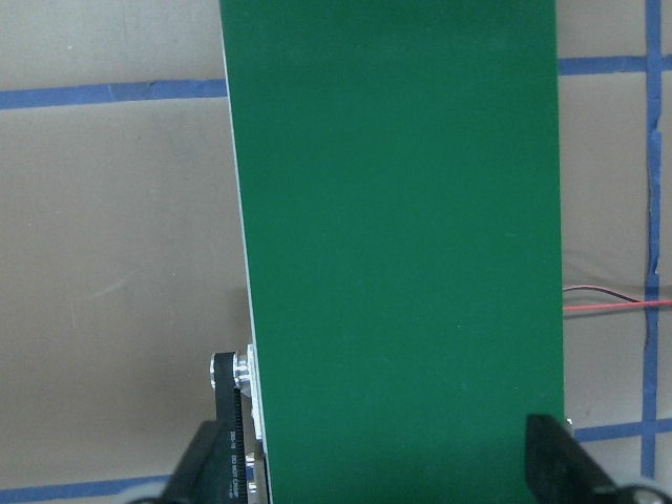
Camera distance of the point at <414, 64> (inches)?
8.6 in
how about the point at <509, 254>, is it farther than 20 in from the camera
No
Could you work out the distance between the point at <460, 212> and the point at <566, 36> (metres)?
0.152 m
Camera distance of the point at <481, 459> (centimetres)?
24.6 cm
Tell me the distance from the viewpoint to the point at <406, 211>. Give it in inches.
8.9 in
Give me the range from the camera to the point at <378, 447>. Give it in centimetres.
24.1 cm
